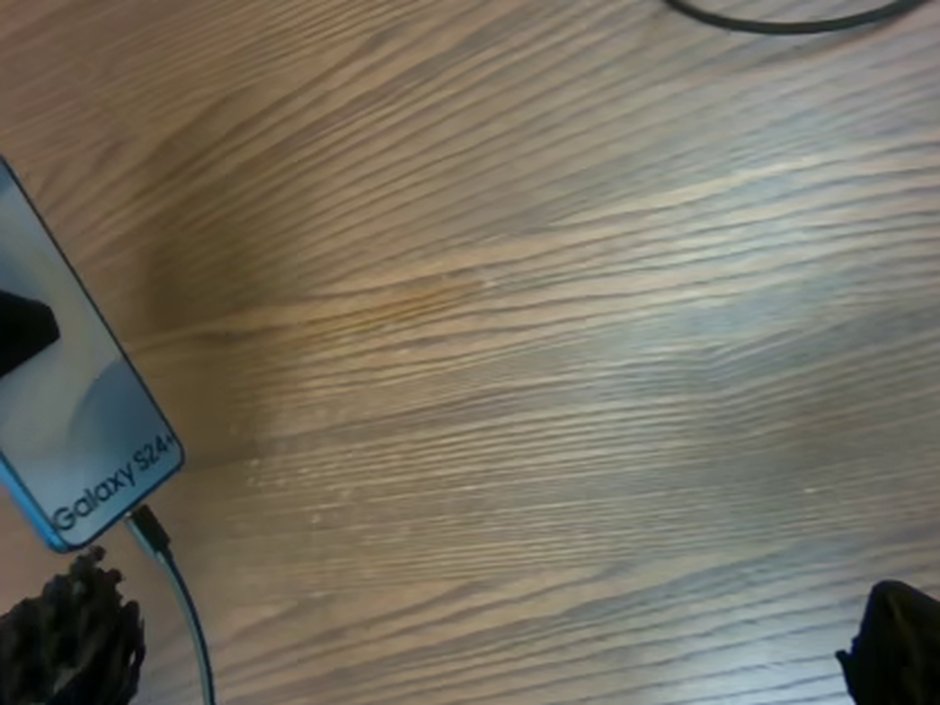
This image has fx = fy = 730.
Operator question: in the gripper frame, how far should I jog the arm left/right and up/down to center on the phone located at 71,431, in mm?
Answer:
Move 178 mm left and 82 mm down.
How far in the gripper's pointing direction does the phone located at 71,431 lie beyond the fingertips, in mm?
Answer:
Around 181 mm forward.
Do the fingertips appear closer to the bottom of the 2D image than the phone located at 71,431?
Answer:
Yes.
